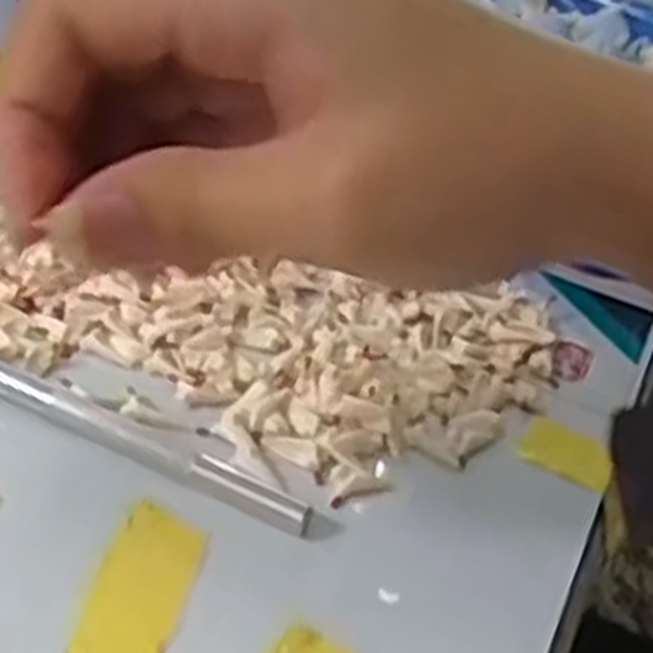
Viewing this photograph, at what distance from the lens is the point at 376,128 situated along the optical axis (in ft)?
0.646

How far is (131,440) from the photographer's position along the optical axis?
0.937 ft

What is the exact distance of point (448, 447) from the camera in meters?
0.311

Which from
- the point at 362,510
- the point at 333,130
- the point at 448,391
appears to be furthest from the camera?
the point at 448,391

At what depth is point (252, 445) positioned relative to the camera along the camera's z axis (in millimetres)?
296

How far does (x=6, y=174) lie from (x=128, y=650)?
0.097 m

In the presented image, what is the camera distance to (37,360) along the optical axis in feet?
1.008

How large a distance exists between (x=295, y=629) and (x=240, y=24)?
0.125 metres

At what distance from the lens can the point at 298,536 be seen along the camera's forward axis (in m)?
0.275

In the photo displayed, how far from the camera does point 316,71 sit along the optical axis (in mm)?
198

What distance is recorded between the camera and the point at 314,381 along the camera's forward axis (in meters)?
0.319

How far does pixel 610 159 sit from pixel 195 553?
123 mm

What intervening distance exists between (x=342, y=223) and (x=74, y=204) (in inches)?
1.87

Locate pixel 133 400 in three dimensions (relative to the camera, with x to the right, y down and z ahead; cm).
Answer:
(-4.8, 1.9, 30.0)

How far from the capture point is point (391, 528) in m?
0.285

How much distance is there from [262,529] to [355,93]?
0.118 meters

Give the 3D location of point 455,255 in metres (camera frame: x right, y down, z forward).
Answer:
(0.023, -0.012, 0.211)

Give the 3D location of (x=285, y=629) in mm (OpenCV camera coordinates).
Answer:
(-9, 64, 251)

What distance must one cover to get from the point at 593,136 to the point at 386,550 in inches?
4.44

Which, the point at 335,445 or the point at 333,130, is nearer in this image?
the point at 333,130

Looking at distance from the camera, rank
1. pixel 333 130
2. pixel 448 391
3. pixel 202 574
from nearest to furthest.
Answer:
1. pixel 333 130
2. pixel 202 574
3. pixel 448 391

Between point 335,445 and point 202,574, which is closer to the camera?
point 202,574

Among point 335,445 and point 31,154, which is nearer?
point 31,154
